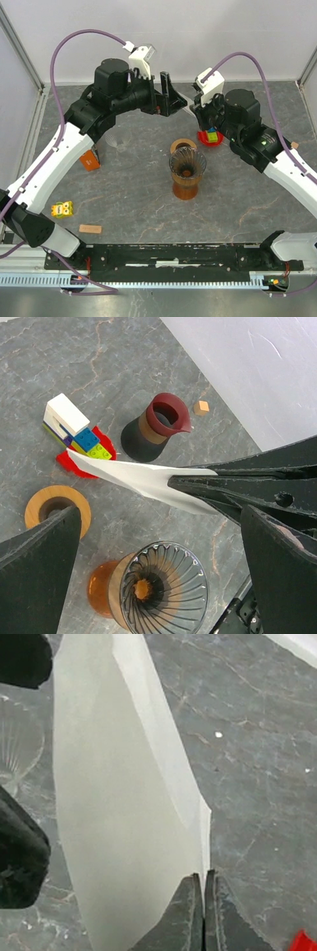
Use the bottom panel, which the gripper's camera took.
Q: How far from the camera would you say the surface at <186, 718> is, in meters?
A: 0.578
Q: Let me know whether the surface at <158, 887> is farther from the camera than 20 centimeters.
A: Nope
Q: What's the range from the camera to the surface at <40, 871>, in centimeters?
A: 8.8
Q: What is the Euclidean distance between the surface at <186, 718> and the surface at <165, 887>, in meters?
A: 0.442
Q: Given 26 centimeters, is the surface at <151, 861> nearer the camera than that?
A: Yep
